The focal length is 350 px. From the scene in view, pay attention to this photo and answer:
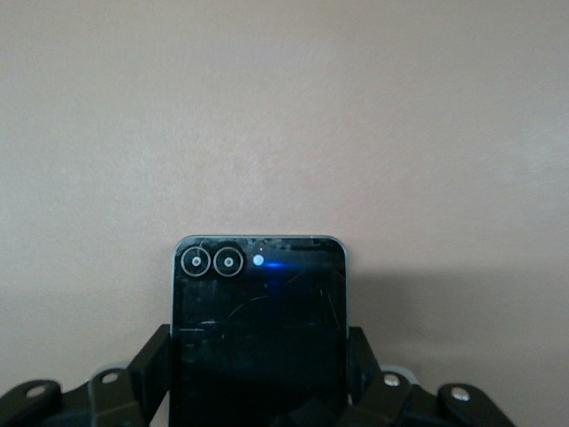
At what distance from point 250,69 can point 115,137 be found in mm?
76

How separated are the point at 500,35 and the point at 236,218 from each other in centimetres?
16.1

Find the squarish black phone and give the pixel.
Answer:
(258,329)

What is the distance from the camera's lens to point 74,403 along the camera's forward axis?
0.105m

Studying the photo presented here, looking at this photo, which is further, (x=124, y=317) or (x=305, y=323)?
(x=124, y=317)

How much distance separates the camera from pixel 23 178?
0.560ft

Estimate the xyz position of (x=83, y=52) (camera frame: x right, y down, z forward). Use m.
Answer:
(-0.105, -0.083, 0.175)

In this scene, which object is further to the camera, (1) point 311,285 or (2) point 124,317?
(2) point 124,317

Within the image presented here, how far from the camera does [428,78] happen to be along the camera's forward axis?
0.560 feet

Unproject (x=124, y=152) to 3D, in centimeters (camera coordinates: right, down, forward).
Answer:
(-8.1, -3.1, 17.1)

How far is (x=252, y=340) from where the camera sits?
0.141 metres

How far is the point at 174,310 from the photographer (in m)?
0.143

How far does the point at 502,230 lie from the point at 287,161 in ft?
0.358

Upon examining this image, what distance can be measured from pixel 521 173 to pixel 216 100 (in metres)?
0.154

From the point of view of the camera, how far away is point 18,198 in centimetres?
17.0

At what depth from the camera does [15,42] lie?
17.6 cm

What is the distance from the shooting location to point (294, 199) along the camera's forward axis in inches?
6.60
